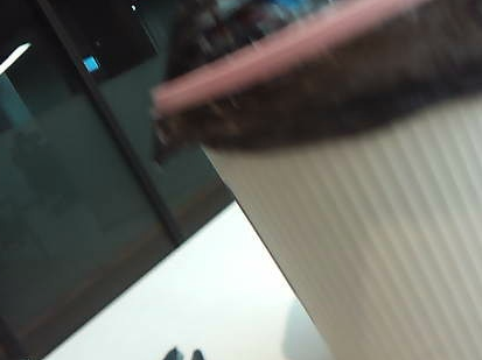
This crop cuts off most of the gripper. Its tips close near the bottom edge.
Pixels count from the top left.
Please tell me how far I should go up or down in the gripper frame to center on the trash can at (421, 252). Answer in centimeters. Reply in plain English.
The gripper's vertical error to the trash can at (421, 252), expressed in its own frame, is 12.0 cm down.

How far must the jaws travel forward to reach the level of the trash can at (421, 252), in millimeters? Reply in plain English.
Along the tool axis, the trash can at (421, 252) sits beyond the tool tip by 158 mm.

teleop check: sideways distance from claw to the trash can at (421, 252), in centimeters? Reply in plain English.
The off-center distance of the trash can at (421, 252) from the gripper centerline is 11.0 cm to the right.

